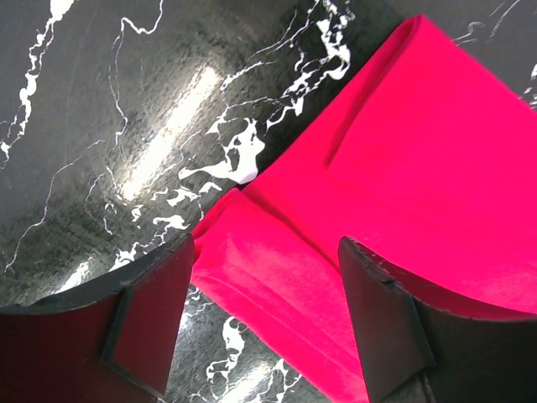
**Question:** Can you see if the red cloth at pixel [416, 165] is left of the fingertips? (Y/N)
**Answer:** N.

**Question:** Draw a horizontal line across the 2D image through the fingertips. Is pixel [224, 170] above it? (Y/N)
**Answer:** Y.

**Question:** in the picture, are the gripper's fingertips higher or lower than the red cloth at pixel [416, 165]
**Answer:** Lower.

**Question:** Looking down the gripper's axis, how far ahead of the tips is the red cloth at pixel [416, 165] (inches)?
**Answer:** About 2.5 inches.

